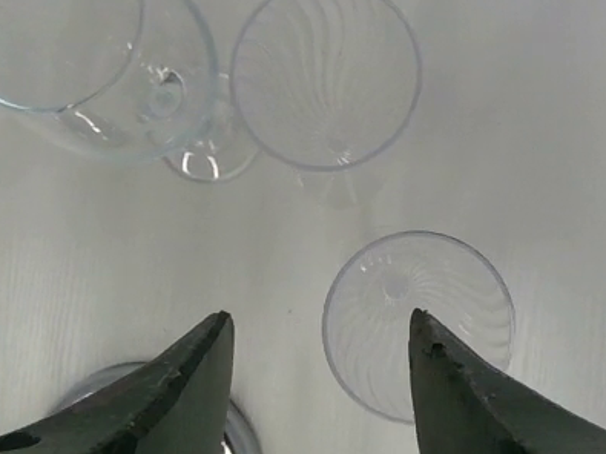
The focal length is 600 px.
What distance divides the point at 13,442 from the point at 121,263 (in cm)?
31.8

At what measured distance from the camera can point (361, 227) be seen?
37.1 centimetres

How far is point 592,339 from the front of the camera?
35.6 cm

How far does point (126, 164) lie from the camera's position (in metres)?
0.385

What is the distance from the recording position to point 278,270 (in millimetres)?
375

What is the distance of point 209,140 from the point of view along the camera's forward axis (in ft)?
1.246

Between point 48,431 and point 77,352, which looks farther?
point 77,352

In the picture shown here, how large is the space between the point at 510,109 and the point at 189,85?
0.651 ft

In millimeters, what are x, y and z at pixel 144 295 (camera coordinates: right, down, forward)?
(-99, 43, 382)

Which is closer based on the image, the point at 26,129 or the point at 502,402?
the point at 502,402

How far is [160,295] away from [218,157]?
3.70 inches

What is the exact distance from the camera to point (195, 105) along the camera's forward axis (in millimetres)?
380

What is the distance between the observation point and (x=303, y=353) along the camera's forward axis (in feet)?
1.222

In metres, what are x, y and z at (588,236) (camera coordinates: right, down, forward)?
(0.174, 0.006, 0.357)

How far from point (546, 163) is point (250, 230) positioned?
0.186 metres

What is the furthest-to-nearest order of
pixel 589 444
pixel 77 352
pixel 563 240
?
pixel 77 352 > pixel 563 240 > pixel 589 444

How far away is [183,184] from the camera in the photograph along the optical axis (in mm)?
381

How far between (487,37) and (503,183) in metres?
0.090

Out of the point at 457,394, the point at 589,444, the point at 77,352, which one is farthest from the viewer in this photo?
the point at 77,352

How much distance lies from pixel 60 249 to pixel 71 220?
2.0 centimetres

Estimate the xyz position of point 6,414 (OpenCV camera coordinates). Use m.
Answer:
(-0.189, 0.121, 0.389)

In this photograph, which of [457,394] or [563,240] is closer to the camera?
[457,394]

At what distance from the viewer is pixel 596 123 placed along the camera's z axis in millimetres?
358
